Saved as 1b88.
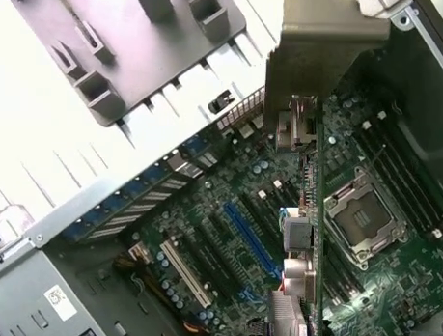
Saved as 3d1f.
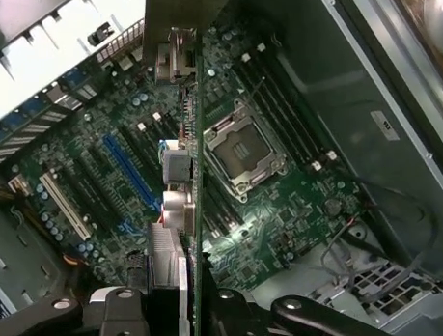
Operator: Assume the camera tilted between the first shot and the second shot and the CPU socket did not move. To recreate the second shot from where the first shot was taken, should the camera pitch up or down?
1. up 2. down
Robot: 2. down
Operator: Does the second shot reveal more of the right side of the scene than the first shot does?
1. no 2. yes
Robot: 2. yes
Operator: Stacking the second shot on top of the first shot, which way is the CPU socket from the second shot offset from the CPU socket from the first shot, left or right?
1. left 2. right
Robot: 1. left
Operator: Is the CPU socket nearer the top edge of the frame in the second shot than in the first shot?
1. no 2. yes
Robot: 2. yes
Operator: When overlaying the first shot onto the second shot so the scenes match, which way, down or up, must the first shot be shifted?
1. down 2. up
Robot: 2. up
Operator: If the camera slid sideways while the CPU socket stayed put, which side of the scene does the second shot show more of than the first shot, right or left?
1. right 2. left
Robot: 1. right
